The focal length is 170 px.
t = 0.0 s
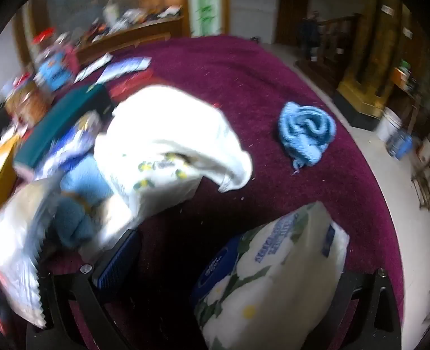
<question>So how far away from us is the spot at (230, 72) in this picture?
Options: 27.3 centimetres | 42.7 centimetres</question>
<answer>27.3 centimetres</answer>
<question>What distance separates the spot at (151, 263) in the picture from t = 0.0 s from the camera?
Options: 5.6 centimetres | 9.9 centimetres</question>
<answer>9.9 centimetres</answer>
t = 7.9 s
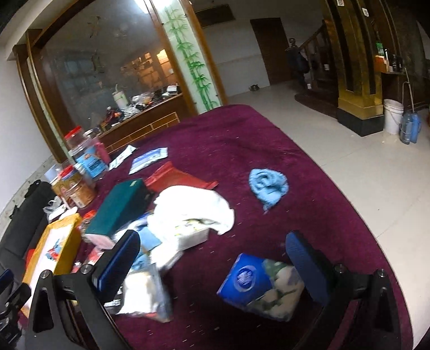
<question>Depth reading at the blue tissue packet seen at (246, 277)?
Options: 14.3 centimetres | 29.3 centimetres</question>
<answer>14.3 centimetres</answer>
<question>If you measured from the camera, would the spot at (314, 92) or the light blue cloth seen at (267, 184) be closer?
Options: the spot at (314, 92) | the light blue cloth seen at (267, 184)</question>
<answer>the light blue cloth seen at (267, 184)</answer>
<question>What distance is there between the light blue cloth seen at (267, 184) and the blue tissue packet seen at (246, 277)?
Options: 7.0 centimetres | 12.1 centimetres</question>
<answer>12.1 centimetres</answer>
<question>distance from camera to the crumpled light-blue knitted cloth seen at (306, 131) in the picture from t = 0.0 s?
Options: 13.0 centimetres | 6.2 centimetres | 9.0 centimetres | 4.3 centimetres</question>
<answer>13.0 centimetres</answer>
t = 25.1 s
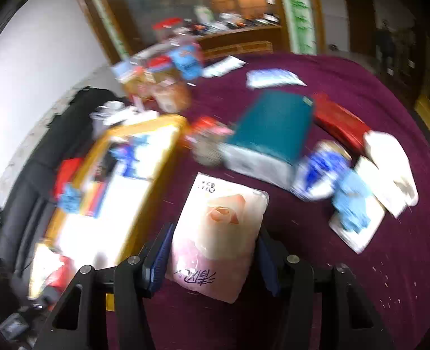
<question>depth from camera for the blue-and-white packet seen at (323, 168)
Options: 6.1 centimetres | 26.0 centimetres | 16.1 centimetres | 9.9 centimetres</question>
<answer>16.1 centimetres</answer>
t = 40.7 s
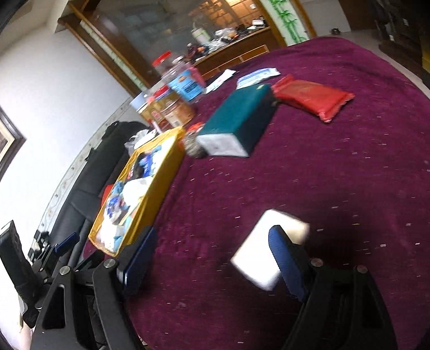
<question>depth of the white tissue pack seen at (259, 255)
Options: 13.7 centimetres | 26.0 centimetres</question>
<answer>13.7 centimetres</answer>
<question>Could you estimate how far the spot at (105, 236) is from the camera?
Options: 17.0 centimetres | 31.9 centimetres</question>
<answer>31.9 centimetres</answer>
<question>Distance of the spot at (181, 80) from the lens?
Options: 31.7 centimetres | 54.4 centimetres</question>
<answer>54.4 centimetres</answer>
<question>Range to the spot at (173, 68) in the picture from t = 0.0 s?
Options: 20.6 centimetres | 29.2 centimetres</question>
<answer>29.2 centimetres</answer>
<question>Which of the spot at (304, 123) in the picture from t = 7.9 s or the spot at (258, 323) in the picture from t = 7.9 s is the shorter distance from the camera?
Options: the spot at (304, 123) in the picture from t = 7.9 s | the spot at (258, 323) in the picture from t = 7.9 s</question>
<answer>the spot at (258, 323) in the picture from t = 7.9 s</answer>
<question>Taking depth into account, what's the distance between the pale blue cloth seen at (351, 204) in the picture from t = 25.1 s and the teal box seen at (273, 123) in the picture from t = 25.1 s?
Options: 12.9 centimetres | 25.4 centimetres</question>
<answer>12.9 centimetres</answer>
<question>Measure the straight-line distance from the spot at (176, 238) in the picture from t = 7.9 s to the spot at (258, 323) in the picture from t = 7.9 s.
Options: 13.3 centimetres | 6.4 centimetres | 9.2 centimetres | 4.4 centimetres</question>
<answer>13.3 centimetres</answer>
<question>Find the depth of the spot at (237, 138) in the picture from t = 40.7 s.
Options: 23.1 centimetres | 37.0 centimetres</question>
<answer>23.1 centimetres</answer>
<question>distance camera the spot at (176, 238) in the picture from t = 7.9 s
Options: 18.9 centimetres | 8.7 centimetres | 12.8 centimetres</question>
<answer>18.9 centimetres</answer>
